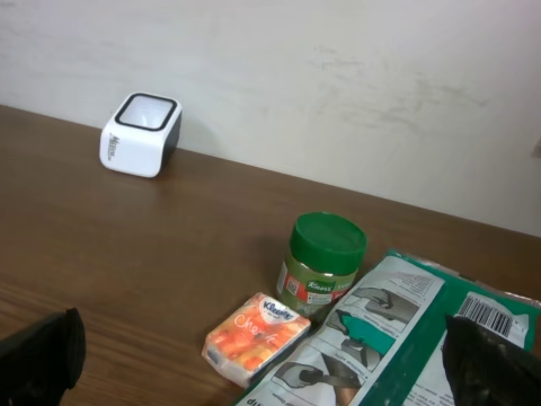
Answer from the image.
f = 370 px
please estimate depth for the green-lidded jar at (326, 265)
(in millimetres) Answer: Maybe 306 mm.
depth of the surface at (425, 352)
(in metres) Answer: I'd say 0.268 m.
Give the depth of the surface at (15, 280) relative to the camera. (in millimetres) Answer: It's about 311 mm away.
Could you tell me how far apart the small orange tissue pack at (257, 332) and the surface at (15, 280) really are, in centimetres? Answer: 21.8 cm or so.
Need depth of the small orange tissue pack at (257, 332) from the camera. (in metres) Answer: The depth is 0.287 m.
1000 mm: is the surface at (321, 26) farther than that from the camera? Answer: no
